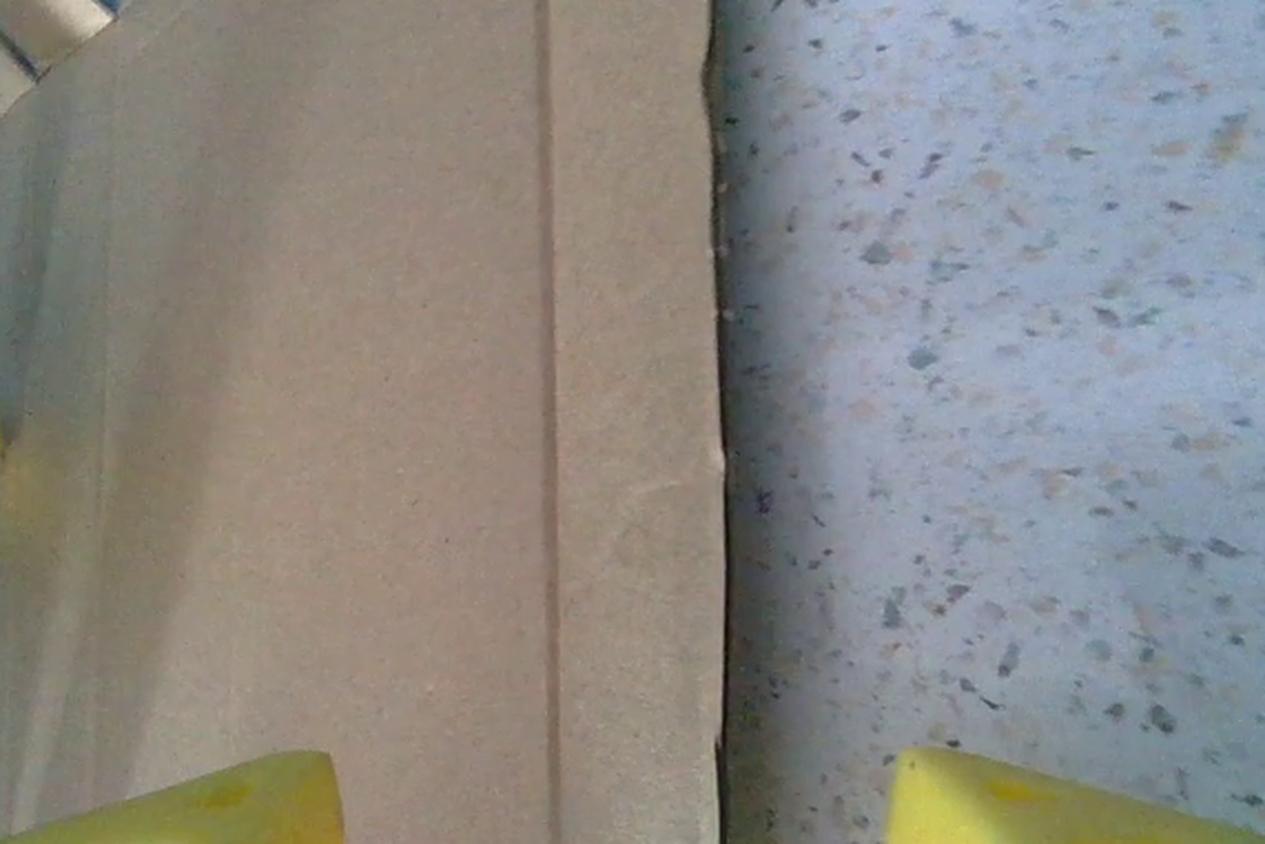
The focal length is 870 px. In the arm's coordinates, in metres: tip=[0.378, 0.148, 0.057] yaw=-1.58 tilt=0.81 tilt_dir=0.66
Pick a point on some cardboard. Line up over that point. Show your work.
Cardboard: pixel (317, 284)
Where the gripper would land: (779, 734)
Offset right in the picture ≈ -0.108 m
Offset up in the picture ≈ 0.093 m
Picture right, in the arm's axes = (cos(yaw), sin(yaw)) = (cos(-1.58), sin(-1.58)) = (-0.009, -1.000)
Picture up, in the arm's axes = (-sin(yaw), cos(yaw)) = (1.000, -0.009)
Move = offset right × picture right + offset up × picture up = -0.108 × (-0.009, -1.000) + 0.093 × (1.000, -0.009) = (0.094, 0.107) m
Target = tip + move = (0.378, 0.148) + (0.094, 0.107) = (0.472, 0.255) m
Length of the move = √(0.094² + 0.107²) = 0.142 m
Already lined up (within 0.02 m)? 0.142 ≥ 0.02, so no
